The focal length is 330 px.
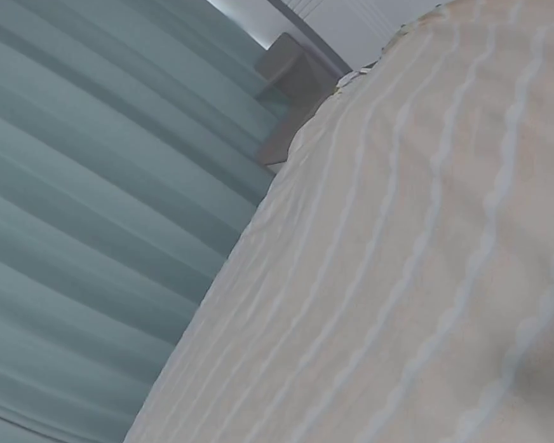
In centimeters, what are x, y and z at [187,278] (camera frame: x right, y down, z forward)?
(-34.3, 20.4, 123.5)

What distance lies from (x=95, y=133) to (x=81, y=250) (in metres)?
0.393

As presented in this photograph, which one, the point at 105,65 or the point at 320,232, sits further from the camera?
the point at 105,65

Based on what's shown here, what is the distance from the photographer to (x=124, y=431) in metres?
1.179

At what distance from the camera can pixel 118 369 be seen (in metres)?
1.158

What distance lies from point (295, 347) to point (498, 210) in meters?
0.315

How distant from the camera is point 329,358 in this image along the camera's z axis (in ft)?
1.196

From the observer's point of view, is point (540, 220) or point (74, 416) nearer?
point (540, 220)

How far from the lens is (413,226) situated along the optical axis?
0.348m

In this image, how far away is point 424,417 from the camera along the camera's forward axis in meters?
0.219

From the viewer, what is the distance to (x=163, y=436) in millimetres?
652

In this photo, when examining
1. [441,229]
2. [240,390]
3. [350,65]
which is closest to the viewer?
[441,229]

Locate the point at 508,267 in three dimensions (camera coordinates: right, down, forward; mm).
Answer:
(187, 28, 226)

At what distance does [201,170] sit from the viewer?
4.043ft

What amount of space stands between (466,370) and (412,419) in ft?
0.210

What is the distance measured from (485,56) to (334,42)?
0.703 metres

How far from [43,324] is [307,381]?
114.1 cm

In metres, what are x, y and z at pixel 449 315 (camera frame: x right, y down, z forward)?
(0.153, 0.078, 0.259)

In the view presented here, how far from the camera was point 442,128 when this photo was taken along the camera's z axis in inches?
12.85

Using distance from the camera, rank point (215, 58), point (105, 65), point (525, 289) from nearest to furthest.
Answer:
point (525, 289)
point (105, 65)
point (215, 58)

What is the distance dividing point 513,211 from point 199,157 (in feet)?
3.762

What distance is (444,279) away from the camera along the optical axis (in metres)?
0.283
